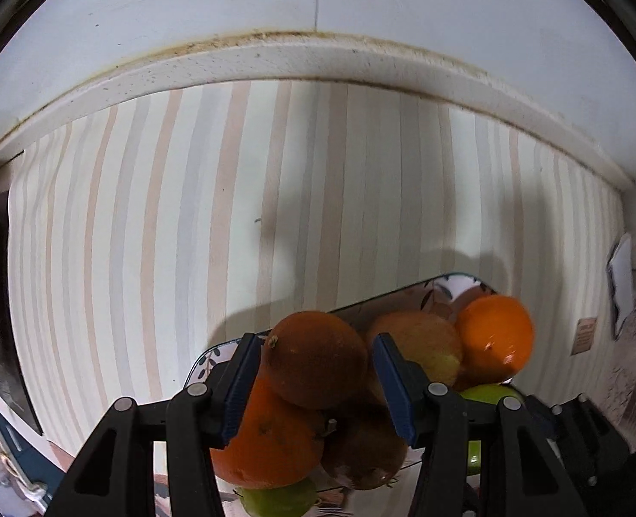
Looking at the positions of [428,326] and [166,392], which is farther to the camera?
[166,392]

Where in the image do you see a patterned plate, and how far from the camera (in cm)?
[204, 359], 15.6 cm

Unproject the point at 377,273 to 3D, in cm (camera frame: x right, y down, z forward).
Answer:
(4.4, 1.1, 18.8)

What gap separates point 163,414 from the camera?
62 mm

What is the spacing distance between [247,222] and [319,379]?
11.9 centimetres

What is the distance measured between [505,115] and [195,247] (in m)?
0.31

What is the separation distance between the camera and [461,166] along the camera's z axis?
0.19 meters

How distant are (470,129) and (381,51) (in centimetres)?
10.8

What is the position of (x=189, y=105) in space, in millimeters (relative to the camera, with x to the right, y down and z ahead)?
(-109, -133, 179)

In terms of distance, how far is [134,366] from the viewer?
0.587 feet

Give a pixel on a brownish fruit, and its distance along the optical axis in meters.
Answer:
(365, 450), 0.128 meters

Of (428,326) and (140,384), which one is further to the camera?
(140,384)

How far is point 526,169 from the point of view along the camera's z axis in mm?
194

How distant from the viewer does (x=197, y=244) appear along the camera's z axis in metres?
0.18

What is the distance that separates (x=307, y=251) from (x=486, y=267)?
0.15 meters

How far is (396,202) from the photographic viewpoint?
7.41 inches

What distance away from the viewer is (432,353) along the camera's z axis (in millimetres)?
125

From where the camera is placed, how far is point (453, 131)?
0.19 meters

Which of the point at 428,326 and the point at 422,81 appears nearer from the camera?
the point at 428,326

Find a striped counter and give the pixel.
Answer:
[227, 214]

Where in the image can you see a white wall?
[313, 3]
